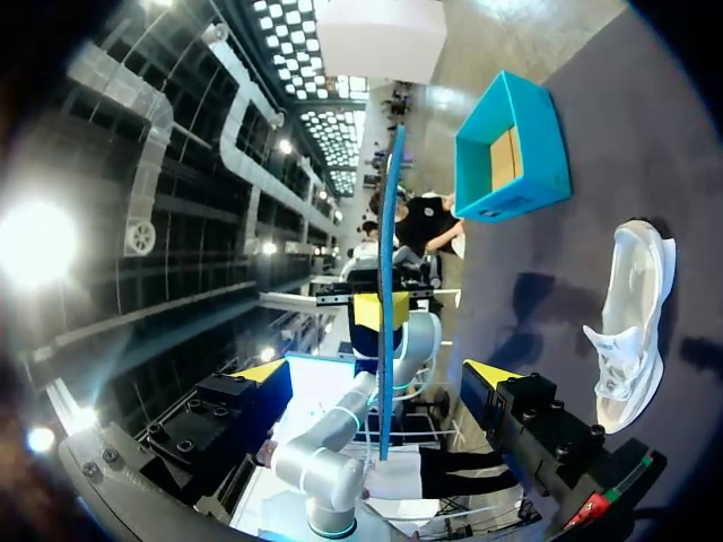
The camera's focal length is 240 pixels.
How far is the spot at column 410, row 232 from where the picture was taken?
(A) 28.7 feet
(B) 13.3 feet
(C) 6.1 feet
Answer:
C
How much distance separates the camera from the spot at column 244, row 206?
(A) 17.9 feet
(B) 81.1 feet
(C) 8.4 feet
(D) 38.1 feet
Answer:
A
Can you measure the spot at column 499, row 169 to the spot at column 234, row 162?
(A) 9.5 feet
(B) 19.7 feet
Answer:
B
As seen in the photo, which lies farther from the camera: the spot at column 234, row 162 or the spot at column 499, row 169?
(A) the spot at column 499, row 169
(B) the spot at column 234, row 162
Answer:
B
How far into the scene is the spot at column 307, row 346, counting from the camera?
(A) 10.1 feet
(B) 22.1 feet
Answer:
B
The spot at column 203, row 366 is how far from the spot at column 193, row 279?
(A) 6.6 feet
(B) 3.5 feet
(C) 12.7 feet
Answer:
A
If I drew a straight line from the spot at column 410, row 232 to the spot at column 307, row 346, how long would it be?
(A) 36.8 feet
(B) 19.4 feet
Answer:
B
